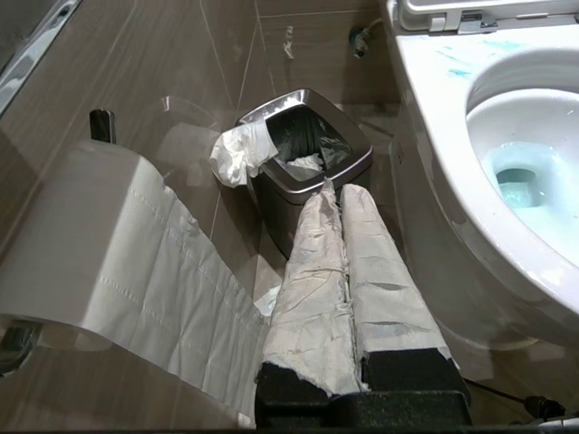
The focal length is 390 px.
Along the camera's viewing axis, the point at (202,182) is 22.4 in out.
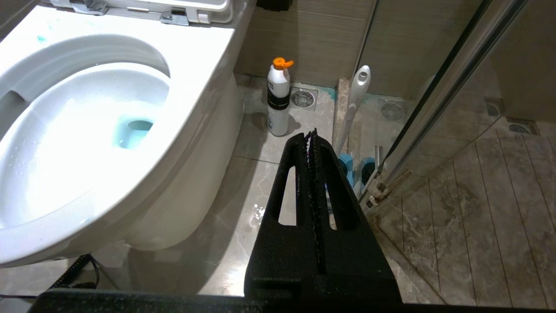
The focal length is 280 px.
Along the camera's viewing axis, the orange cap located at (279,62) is 28.2 in out.
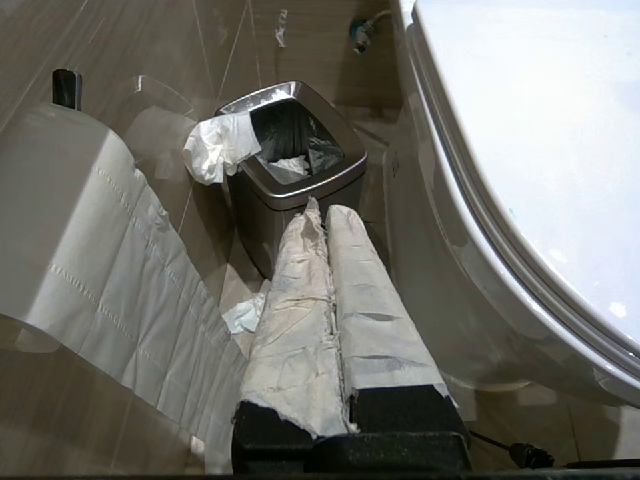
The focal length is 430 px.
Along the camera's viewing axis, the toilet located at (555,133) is 17.1 in out.
